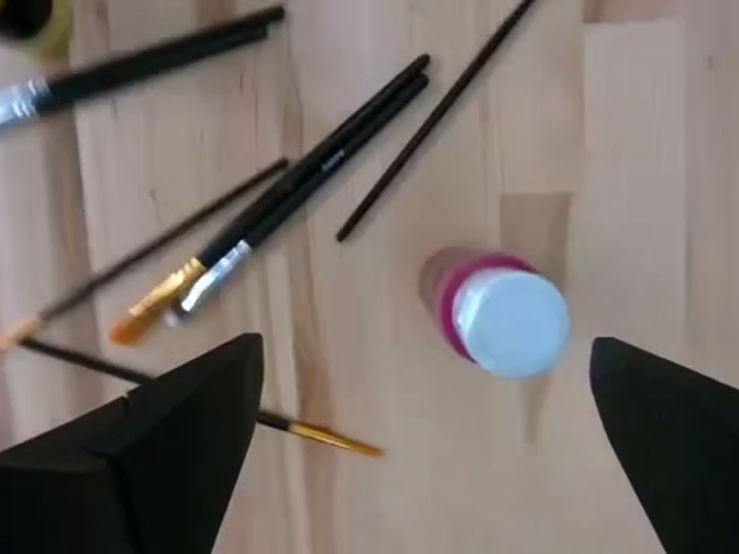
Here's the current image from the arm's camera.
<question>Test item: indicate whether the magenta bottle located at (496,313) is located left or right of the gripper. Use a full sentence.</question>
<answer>For alignment with the magenta bottle located at (496,313), the direction of travel is right.</answer>
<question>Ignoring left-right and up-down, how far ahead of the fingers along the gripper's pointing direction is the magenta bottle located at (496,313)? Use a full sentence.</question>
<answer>To be level with the magenta bottle located at (496,313), the gripper must still advance 1.7 centimeters.</answer>
